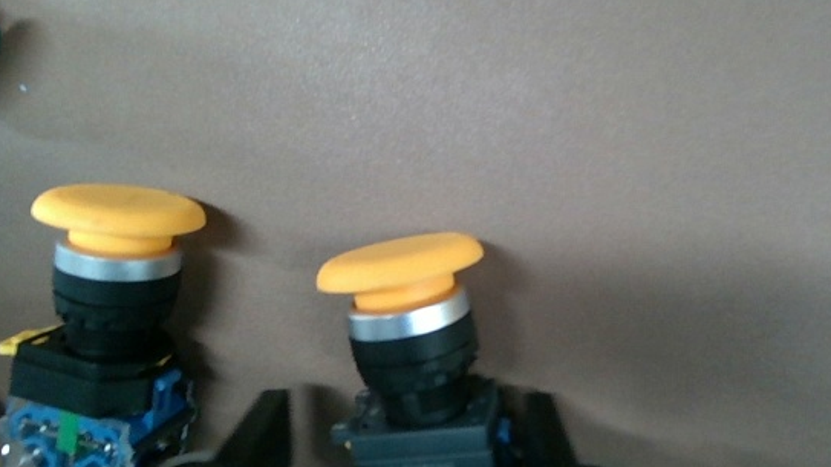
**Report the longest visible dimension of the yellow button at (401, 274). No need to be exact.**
about 37mm

